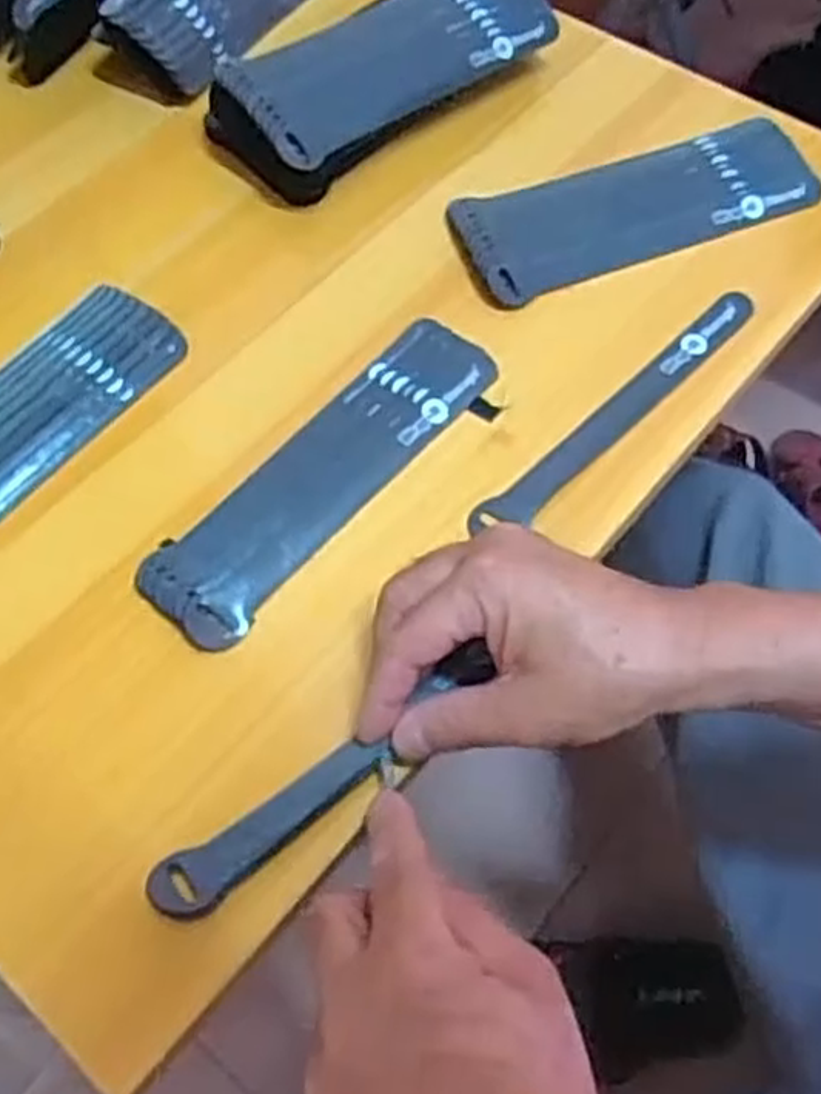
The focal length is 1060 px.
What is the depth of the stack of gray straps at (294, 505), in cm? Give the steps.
Edge pixels: (168, 622), (457, 333)
Actual size ≈ 19.5 cm
Size in the image = √((457 - 168)² + (622 - 333)²) = 409 px
Distance from the camera = focal length · actual size / size in the image = 1060 · 19.5 / 409 = 50.5 cm
